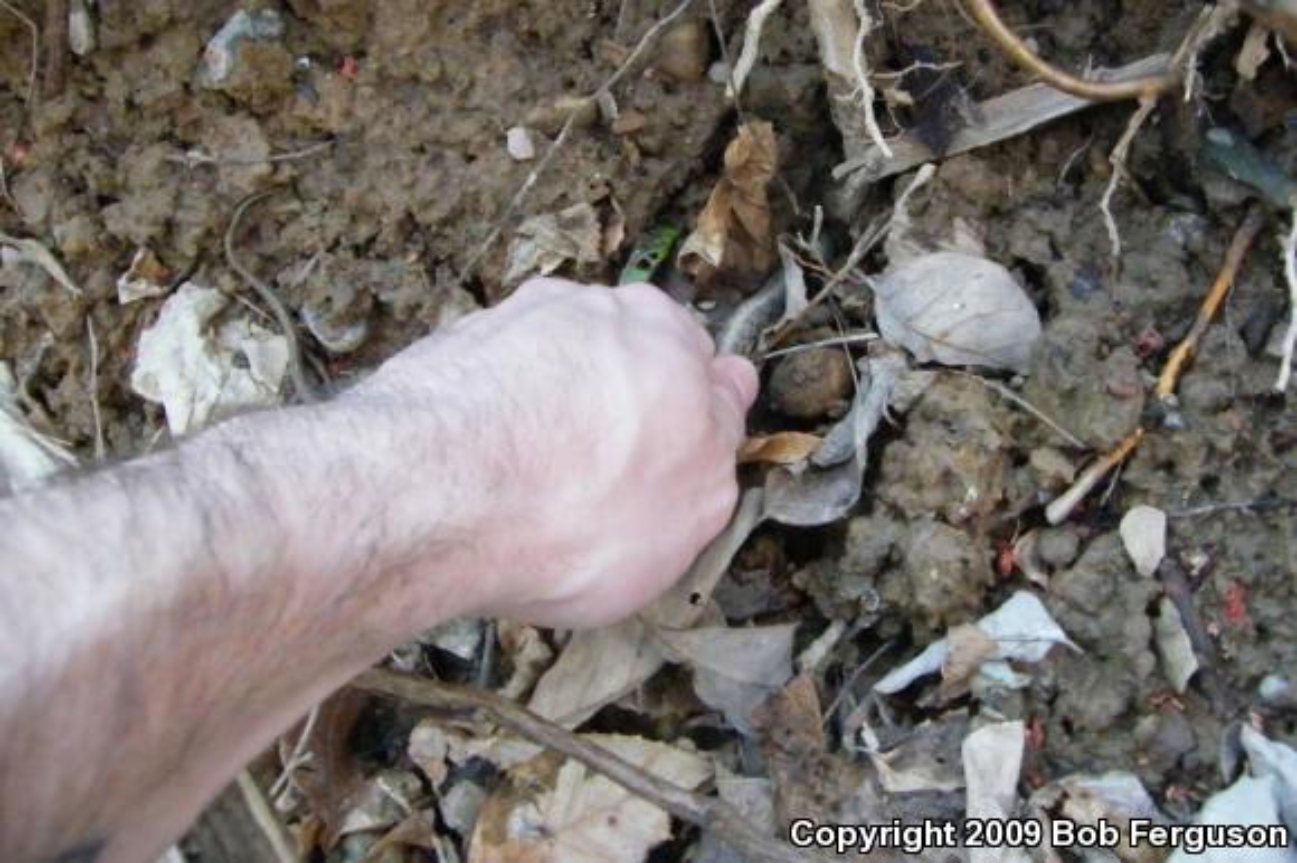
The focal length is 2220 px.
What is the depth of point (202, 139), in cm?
64.8
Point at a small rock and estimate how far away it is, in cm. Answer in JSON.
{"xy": [812, 385], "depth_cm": 60.3}
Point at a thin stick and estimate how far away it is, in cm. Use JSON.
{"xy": [271, 302], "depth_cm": 64.2}
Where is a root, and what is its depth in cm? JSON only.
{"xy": [1210, 302], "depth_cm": 58.0}
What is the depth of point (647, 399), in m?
0.561
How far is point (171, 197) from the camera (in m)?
0.646
